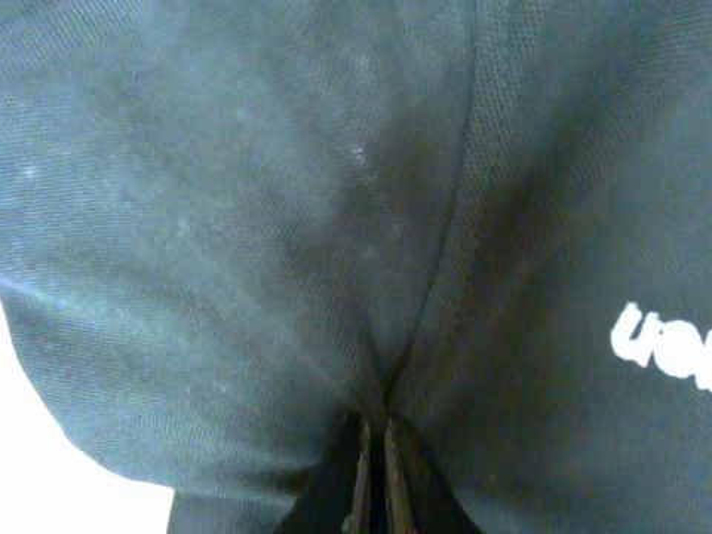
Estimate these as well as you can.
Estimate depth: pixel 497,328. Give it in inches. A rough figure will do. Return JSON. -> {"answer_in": 4}
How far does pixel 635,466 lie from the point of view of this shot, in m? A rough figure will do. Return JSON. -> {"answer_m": 0.10}
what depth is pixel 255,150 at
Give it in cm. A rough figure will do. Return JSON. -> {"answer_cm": 10}
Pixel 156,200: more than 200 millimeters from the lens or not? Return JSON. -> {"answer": false}
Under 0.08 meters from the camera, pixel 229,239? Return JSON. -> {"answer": false}
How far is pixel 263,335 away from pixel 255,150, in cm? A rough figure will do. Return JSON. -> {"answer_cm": 4}
